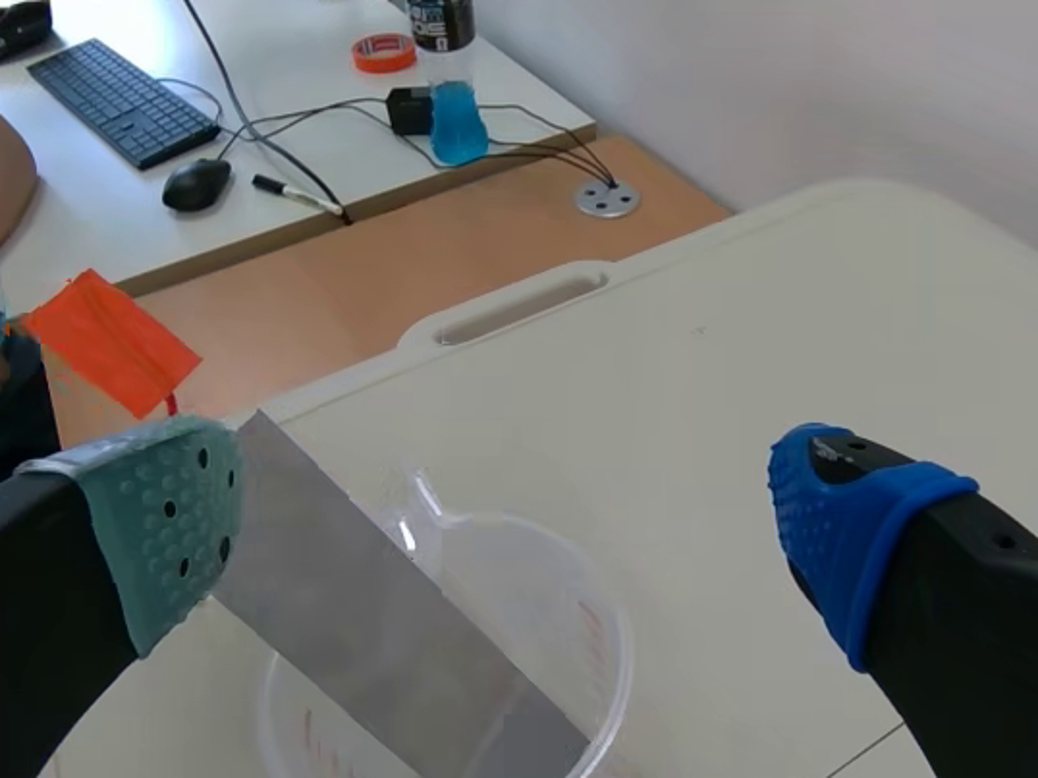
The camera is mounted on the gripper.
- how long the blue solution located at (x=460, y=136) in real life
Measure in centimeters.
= 9.1
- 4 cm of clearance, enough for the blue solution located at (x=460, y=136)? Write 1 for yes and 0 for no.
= 0
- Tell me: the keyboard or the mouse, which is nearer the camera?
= mouse
